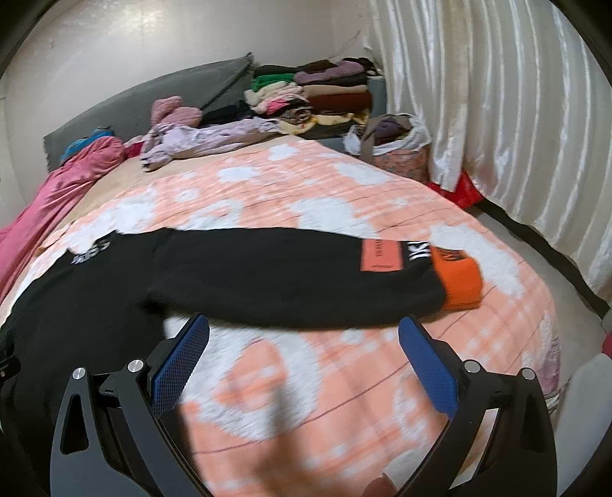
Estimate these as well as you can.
Input: How far is the spot at (410,145) from me, looking through this camera? Tell me briefly.
Output: 117.4 cm from the camera.
Input: How far is the spot at (421,284) from me, looking through this camera? Tell me briefly.
Output: 19.5 cm from the camera.
Input: How far is the orange cuff at (459,281) from me, looking through this camera? Tell me briefly.
Output: 17.9 cm from the camera.
Input: How far is the bed at (306,183) from me, looking through this camera? Tell me briefly.
Output: 41.1 cm from the camera.
Input: How far is the spot at (323,314) from me, looking through this camera? Tell me briefly.
Output: 18.3 cm from the camera.
Input: How far is the spot at (169,421) from me, looking through this camera? Tell me briefly.
Output: 11.9 cm from the camera.
Input: How much distance separates the camera from the spot at (121,316)? Answer in a sentence.
Output: The spot at (121,316) sits about 18.6 cm away.
